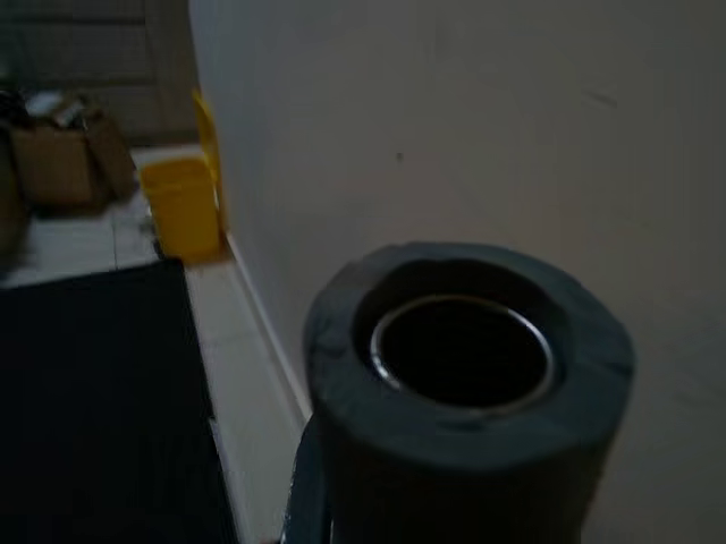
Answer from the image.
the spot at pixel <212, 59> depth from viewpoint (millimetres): 1001
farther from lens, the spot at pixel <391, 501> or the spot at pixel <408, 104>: spot at pixel <408, 104>
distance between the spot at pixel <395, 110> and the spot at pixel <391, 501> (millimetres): 350
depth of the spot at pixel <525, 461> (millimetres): 64
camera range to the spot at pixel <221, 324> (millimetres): 1106
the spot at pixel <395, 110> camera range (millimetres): 375
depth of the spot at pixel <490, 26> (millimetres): 265
